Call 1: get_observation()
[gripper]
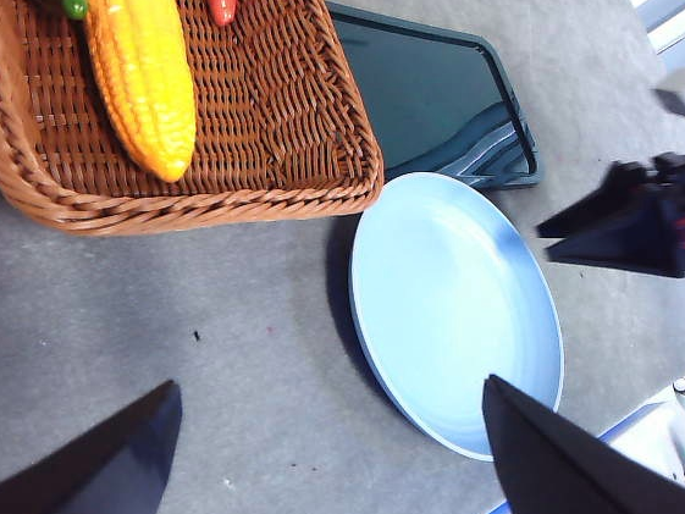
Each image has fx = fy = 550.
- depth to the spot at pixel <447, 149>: 479 mm.
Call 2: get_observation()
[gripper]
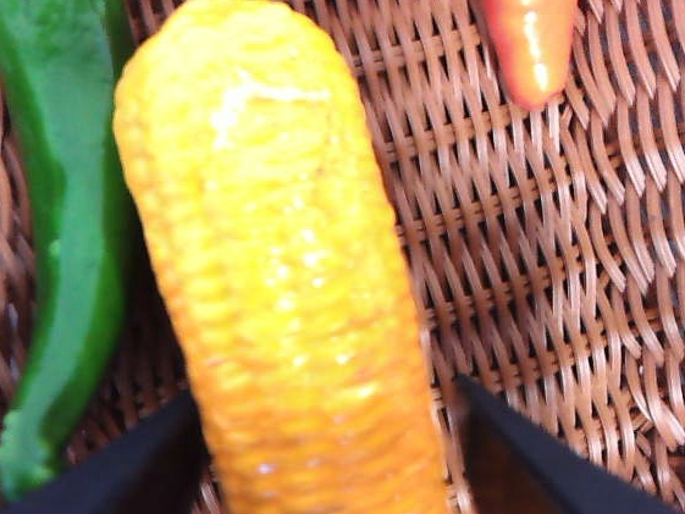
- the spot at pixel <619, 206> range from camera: 147 mm.
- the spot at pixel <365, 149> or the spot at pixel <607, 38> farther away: The spot at pixel <607, 38>.
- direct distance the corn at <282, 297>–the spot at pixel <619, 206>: 100 mm.
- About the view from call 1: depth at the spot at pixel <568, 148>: 623 mm.
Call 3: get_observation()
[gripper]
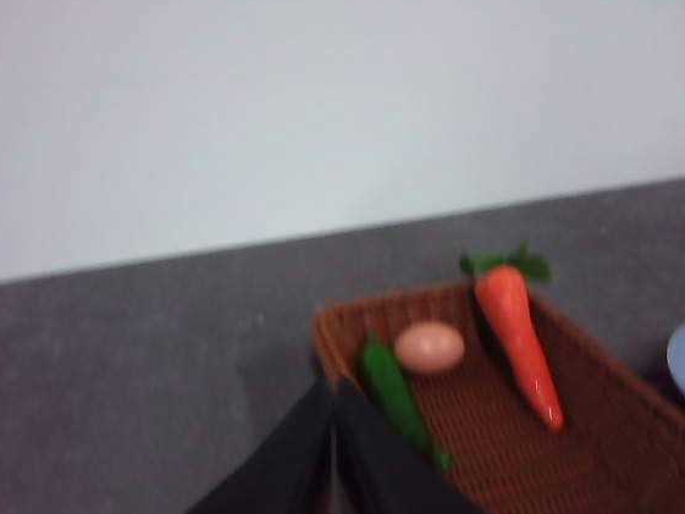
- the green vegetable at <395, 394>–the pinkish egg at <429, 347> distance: 63 mm.
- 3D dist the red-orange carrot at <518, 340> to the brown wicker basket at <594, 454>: 98 mm.
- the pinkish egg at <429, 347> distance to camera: 456 mm.
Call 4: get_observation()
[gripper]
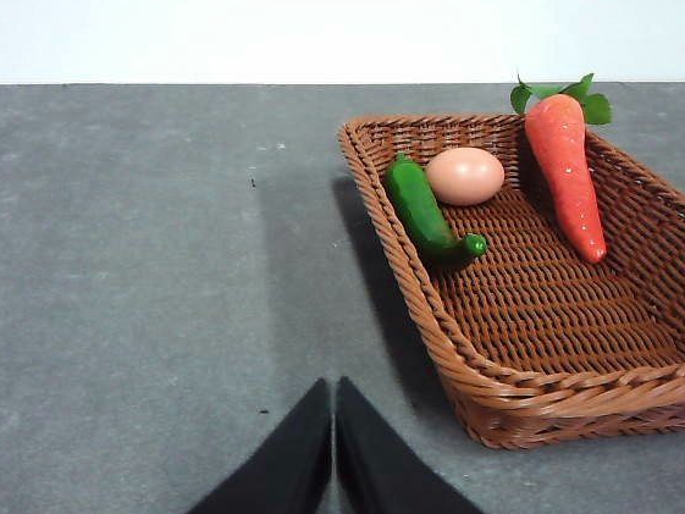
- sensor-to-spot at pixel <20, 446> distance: 250 mm.
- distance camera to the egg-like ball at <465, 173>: 412 mm.
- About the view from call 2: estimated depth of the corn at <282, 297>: 94 mm.
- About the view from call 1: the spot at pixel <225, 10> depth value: 351 mm.
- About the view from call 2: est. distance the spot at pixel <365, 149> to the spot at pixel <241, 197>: 26 mm.
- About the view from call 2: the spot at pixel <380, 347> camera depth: 99 mm.
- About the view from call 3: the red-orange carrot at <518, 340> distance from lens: 446 mm.
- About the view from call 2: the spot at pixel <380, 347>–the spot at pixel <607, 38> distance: 106 mm.
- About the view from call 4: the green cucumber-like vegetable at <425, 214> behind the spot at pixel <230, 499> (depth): 286 mm.
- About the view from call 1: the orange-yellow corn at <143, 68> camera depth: 260 mm.
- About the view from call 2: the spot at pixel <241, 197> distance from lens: 94 mm.
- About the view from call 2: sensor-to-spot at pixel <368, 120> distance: 143 mm.
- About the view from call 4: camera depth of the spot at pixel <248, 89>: 705 mm.
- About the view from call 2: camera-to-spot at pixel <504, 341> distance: 147 mm.
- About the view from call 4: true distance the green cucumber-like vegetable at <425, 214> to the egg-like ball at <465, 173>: 71 mm.
